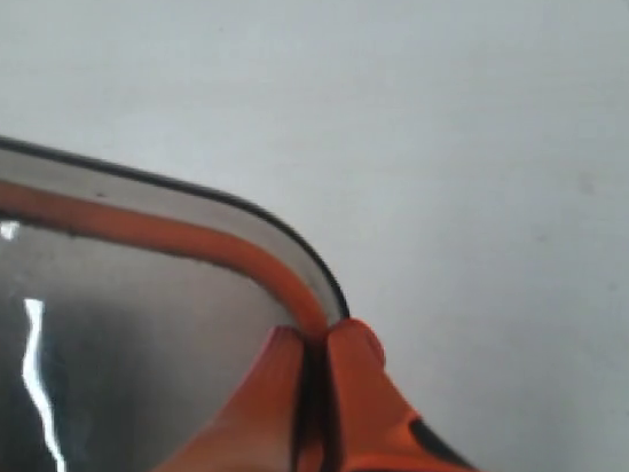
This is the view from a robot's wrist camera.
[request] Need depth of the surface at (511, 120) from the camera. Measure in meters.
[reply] Approximately 0.22 meters
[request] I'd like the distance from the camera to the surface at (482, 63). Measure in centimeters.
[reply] Approximately 22 centimeters
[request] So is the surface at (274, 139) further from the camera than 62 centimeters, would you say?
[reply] Nope
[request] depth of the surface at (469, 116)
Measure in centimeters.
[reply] Approximately 23 centimeters
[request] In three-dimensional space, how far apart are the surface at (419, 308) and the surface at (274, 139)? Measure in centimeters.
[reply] Approximately 10 centimeters
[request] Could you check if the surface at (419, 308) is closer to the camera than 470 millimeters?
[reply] Yep
